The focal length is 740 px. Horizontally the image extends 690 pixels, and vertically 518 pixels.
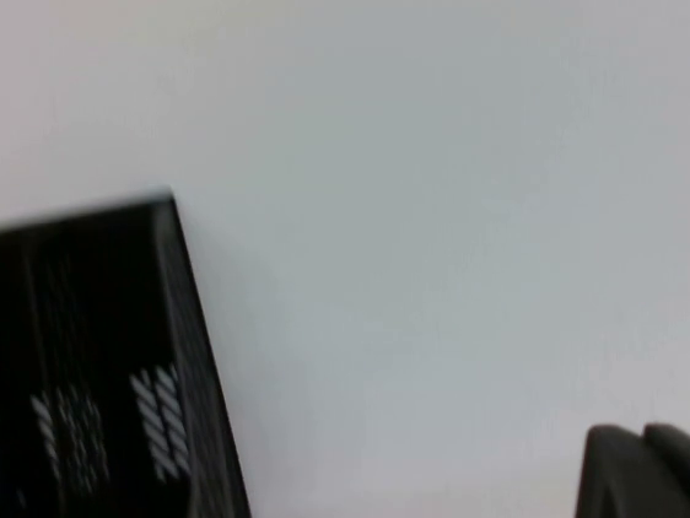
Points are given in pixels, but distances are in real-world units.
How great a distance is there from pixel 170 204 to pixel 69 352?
0.455 ft

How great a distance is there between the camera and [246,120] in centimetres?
57.4

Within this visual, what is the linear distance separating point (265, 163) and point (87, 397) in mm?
230

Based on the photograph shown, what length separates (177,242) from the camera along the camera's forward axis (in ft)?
1.923

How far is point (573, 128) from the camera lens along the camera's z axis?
579mm

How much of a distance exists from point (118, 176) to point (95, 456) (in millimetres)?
219

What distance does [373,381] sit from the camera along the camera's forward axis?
622 millimetres

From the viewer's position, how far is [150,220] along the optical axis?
58.1cm

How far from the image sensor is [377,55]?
1.853ft

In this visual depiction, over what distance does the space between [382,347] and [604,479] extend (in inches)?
20.18

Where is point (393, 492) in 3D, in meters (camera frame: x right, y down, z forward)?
(0.041, 0.200, 0.633)

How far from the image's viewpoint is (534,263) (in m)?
0.602

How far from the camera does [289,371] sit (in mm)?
619

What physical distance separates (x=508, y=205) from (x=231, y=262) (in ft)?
0.740

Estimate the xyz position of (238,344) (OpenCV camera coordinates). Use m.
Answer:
(-0.088, 0.071, 0.613)

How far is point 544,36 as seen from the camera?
0.564m

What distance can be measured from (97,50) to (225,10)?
10.0 cm

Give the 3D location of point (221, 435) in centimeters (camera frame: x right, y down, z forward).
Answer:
(-9.9, 14.1, 59.3)
